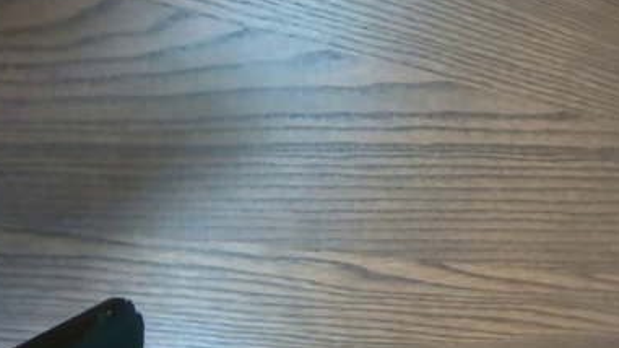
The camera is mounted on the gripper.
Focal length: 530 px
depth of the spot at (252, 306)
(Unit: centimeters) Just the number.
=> 32.7
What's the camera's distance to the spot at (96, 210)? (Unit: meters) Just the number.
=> 0.292
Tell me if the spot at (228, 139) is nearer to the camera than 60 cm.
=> yes
